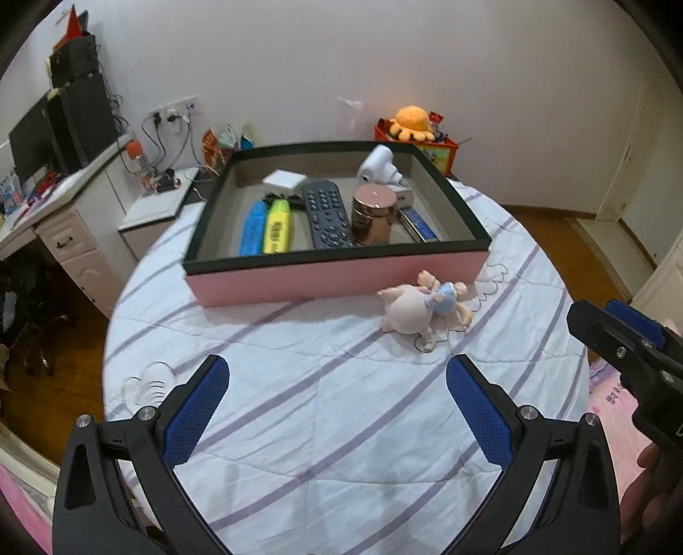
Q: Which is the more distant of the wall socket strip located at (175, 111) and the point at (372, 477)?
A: the wall socket strip located at (175, 111)
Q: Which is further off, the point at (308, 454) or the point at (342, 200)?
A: the point at (342, 200)
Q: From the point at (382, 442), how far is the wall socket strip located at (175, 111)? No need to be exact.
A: 129 cm
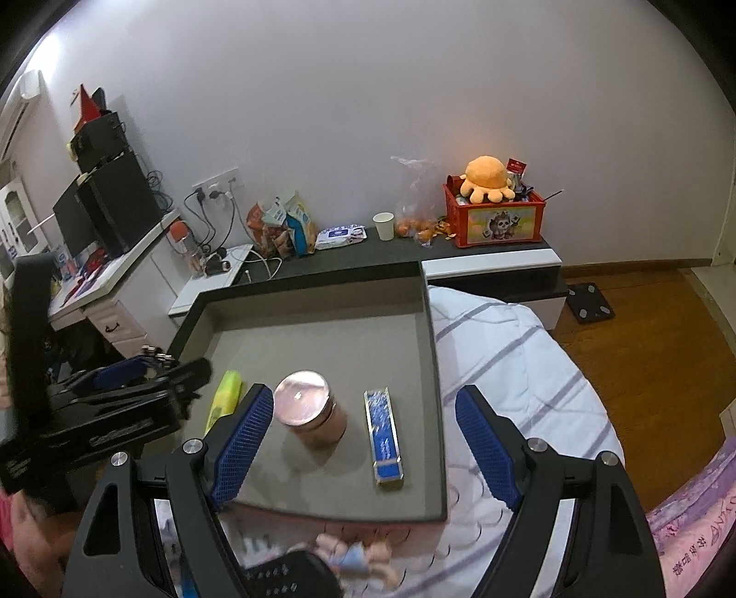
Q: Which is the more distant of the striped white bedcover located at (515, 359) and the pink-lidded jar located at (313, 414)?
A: the striped white bedcover
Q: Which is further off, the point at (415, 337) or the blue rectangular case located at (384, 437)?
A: the point at (415, 337)
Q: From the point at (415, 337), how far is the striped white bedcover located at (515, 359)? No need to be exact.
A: 10 cm
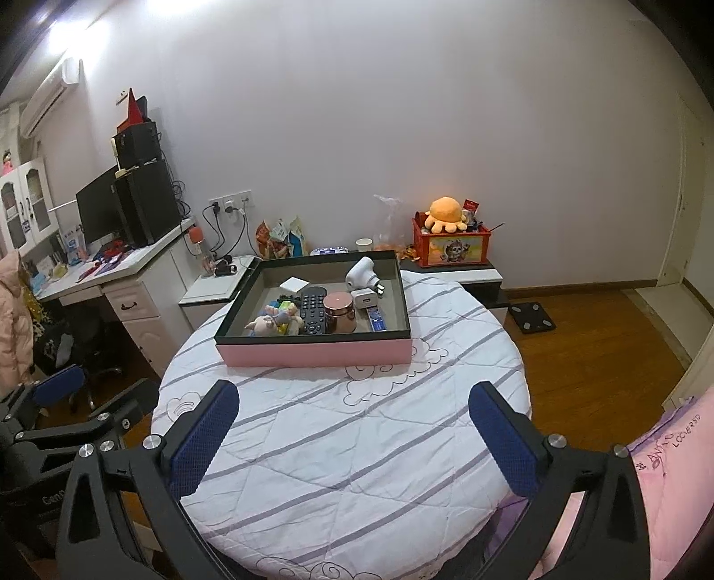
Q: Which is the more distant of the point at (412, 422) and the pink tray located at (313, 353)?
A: the pink tray located at (313, 353)
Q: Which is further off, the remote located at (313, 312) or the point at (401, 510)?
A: the remote located at (313, 312)
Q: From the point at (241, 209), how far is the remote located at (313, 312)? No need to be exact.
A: 106 cm
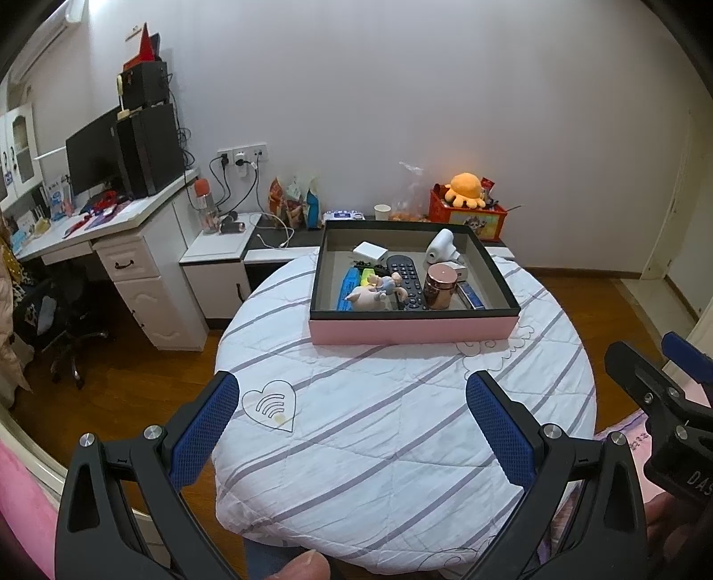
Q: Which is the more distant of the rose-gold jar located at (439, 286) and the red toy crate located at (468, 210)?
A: the red toy crate
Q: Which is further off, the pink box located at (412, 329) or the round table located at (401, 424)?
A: the pink box
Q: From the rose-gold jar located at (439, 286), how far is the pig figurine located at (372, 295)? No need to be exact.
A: 10 cm
